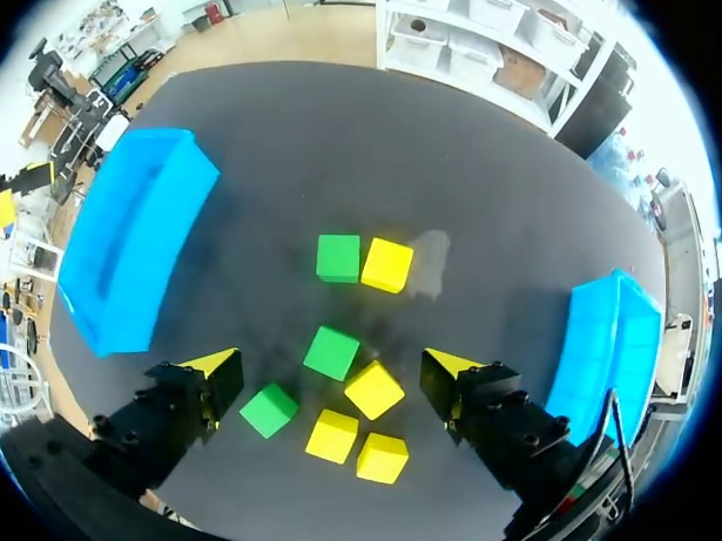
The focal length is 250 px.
Input: What depth does the camera see the yellow cube at x=375, y=389 at?
Output: 14.5 cm.
Input: How far away does the spot at pixel x=290, y=304 sit from the point where this was shot?
Output: 19.2 cm.
Input: What distance separates the spot at pixel x=168, y=166 from the camera?
Output: 14.8 cm.
